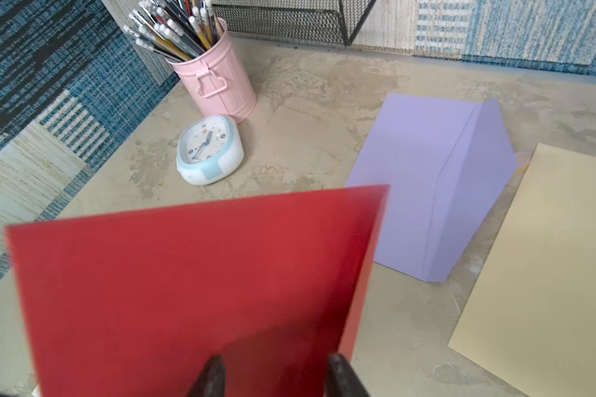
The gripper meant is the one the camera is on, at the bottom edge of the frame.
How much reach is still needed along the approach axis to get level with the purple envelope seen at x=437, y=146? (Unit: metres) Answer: Looks like 0.283 metres.
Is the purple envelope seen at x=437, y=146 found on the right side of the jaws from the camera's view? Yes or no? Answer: Yes.
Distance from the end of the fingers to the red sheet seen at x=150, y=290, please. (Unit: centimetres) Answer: About 4.7 centimetres straight-line.
